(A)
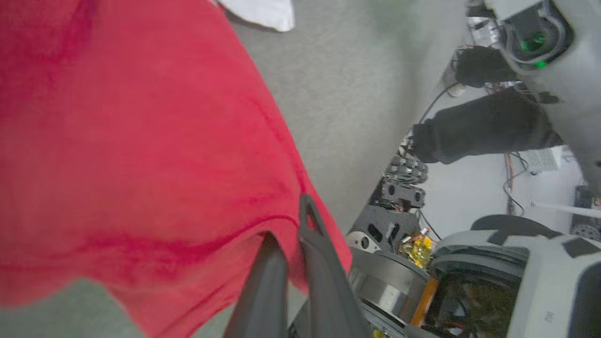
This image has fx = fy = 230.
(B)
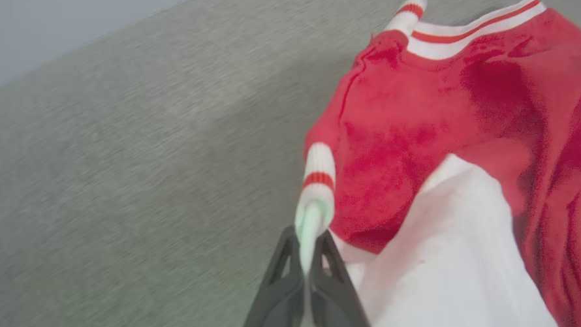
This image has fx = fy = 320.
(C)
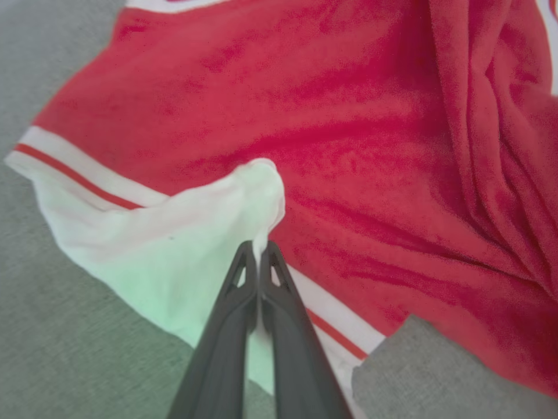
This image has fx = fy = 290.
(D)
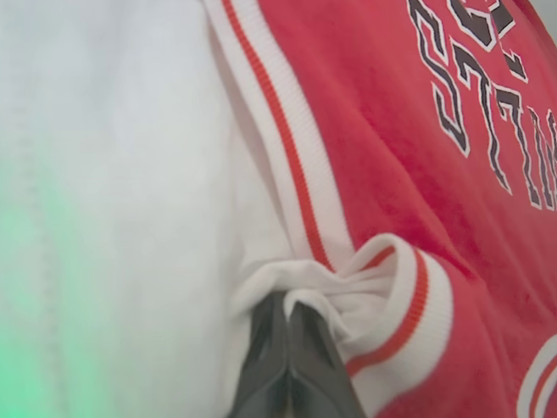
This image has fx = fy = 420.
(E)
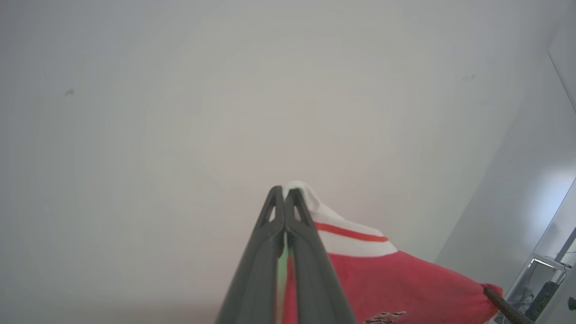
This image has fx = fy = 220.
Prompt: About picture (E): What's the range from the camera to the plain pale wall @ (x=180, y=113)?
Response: Roughly 10.9 inches.

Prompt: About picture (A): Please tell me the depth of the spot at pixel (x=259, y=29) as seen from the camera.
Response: Looks like 6.0 inches.

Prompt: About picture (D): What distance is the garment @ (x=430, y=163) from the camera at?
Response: That's 5.6 inches.

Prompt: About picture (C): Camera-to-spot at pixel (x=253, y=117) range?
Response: Close to 5.0 inches.

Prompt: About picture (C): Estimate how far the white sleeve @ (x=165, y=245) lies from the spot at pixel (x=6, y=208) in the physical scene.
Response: Roughly 3.4 inches.

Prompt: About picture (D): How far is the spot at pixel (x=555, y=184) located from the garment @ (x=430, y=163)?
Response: Looks like 5.1 inches.

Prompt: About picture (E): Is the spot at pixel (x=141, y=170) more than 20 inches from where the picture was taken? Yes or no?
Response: no

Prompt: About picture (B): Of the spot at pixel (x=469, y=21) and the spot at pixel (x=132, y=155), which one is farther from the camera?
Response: The spot at pixel (x=469, y=21) is further.

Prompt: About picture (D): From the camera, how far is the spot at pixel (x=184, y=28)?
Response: It's 4.0 inches away.

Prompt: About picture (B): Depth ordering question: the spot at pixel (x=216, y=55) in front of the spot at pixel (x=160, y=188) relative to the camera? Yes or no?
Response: no

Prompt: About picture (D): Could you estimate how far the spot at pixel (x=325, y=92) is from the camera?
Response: Close to 4.8 inches.

